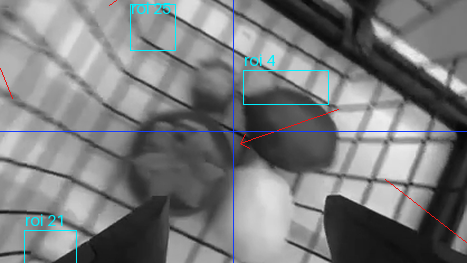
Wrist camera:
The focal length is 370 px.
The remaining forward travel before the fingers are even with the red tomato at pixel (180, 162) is ninety-two millimetres.
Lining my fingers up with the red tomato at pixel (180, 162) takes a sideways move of thirty-three millimetres to the left.
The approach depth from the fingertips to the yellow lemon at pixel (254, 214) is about one hundred four millimetres.
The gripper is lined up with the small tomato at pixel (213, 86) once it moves sixteen millimetres to the left and eleven millimetres up.
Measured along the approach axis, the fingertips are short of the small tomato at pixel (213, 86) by one hundred fifty-three millimetres.
